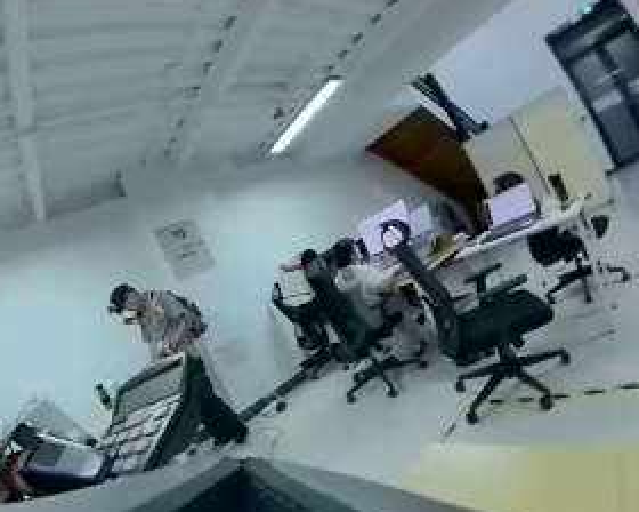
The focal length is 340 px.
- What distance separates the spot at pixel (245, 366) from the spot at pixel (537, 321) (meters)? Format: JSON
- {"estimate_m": 2.568}
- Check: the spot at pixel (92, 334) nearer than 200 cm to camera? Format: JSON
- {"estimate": false}
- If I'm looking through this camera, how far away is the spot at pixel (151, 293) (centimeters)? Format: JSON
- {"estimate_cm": 257.3}
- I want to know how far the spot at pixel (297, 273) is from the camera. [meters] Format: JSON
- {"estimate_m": 2.420}
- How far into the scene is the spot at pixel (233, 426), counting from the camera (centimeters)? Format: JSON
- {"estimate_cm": 246.1}
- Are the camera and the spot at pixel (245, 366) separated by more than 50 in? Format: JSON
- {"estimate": true}
